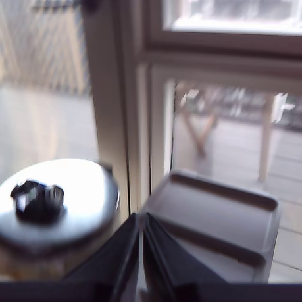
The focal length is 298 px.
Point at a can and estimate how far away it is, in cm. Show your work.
Position in the image: (39, 198)
Endpoints: (11, 197), (63, 207)
Apparent span = √((63 - 11)² + (207 - 197)²) = 53 px
Actual span ≈ 11.8 cm
Distance from the camera = focal length × actual span / apparent span = 298 × 11.8 / 53 = 66.3 cm
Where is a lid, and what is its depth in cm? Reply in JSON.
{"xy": [85, 190], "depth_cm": 72.0}
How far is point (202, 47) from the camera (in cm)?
66.7
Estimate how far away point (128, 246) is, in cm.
9.7
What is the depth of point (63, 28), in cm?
81.4
